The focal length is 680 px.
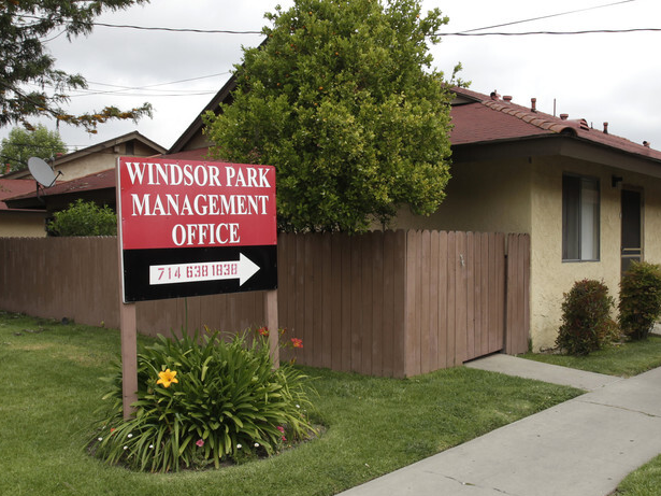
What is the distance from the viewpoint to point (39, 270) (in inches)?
581

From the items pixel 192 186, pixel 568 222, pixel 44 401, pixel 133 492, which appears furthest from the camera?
pixel 568 222

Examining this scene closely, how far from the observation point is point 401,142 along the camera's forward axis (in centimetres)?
721

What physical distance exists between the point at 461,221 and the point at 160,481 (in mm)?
6710

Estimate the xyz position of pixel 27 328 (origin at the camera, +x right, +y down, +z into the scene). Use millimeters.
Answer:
(-5581, 1461, 12733)

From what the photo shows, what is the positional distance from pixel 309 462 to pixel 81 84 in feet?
44.5

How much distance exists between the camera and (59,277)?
14.1 metres

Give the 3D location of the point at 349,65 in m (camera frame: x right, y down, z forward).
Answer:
(0.21, -1.99, 7.28)

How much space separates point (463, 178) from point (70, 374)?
611 centimetres

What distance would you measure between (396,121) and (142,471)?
160 inches

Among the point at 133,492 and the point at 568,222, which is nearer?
the point at 133,492

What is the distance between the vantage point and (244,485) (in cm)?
487

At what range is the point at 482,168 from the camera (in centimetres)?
1015

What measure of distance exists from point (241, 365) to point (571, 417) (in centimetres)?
325

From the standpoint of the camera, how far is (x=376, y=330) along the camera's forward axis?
812cm

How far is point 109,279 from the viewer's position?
41.6 ft

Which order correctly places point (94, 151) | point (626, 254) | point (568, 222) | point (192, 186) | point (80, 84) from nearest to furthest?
point (192, 186)
point (568, 222)
point (626, 254)
point (80, 84)
point (94, 151)

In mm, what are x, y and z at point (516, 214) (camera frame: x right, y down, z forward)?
(2647, -489, 9759)

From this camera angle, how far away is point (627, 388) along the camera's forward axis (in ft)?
26.2

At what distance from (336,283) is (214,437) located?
10.9 ft

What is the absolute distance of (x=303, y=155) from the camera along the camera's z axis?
7.22 meters

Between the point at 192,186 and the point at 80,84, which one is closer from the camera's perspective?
the point at 192,186

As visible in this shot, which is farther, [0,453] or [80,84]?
[80,84]
